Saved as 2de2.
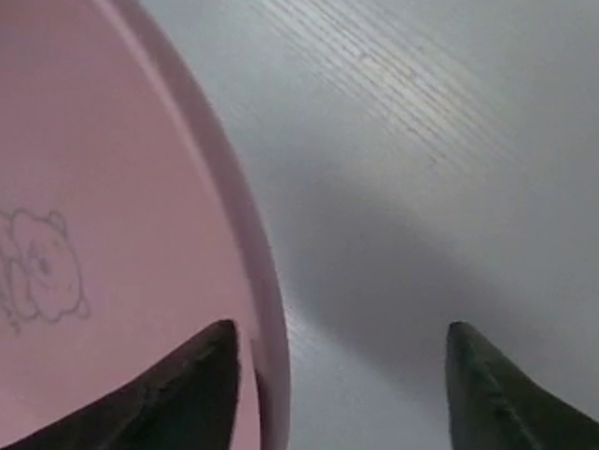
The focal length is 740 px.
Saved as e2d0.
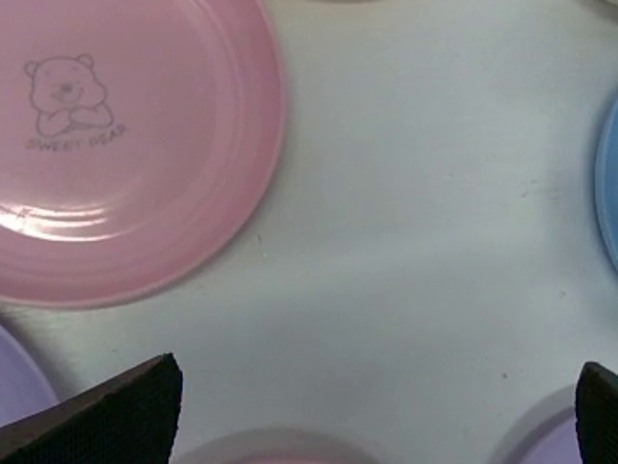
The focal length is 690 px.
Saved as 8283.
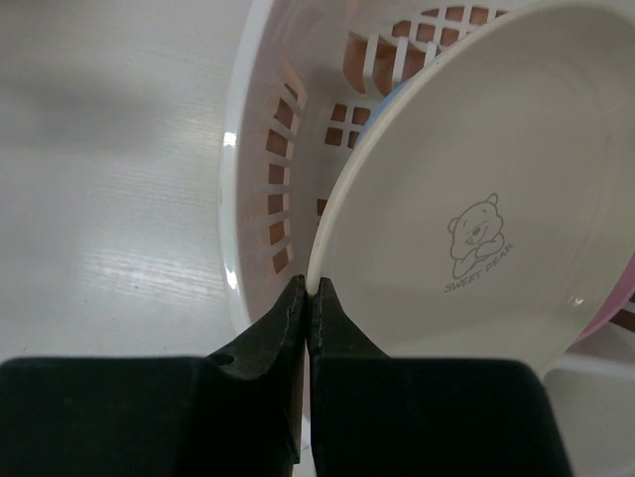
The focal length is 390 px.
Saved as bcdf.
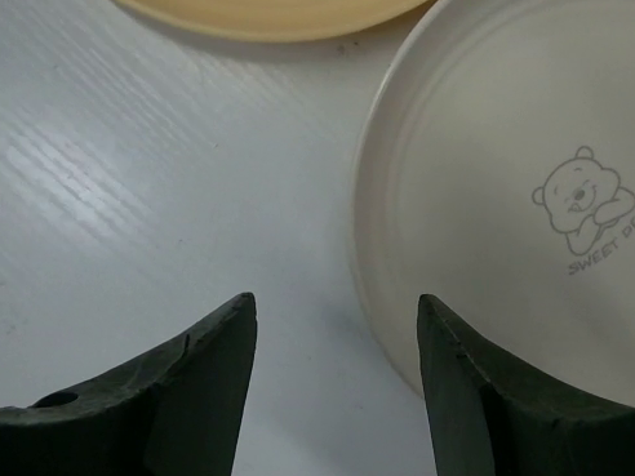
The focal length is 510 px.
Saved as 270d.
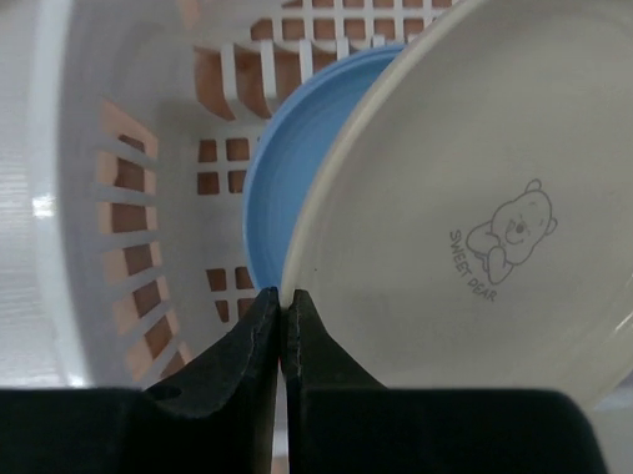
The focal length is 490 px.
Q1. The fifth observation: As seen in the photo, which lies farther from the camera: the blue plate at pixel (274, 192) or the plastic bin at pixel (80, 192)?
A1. blue plate

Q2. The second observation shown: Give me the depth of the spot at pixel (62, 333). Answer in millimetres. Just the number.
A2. 335

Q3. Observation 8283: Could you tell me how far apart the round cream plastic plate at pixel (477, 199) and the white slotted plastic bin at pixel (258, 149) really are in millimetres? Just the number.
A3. 131

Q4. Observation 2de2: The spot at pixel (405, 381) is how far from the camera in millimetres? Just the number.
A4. 412

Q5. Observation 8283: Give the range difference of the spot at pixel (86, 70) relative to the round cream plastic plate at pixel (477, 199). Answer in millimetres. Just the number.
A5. 201

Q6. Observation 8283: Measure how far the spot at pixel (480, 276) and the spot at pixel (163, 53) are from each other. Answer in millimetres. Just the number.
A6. 338

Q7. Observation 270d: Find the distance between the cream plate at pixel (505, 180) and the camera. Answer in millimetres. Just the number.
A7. 167

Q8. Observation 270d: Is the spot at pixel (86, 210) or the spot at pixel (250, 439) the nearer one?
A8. spot at pixel (250, 439)

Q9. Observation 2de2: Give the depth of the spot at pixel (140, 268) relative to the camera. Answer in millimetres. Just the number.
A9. 179

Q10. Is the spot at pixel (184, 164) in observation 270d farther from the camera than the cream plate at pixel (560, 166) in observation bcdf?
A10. yep

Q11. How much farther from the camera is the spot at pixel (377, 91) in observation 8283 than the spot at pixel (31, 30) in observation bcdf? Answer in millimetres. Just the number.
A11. 154

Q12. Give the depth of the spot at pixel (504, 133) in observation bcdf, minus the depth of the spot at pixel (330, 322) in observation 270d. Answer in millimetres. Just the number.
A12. 24

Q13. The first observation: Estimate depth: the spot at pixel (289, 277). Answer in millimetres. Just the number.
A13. 432

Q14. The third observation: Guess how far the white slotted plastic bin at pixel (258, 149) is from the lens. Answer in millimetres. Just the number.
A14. 231

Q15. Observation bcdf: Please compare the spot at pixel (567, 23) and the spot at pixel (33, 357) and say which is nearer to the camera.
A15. spot at pixel (567, 23)

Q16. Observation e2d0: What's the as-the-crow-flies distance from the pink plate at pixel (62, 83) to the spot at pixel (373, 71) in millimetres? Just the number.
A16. 157

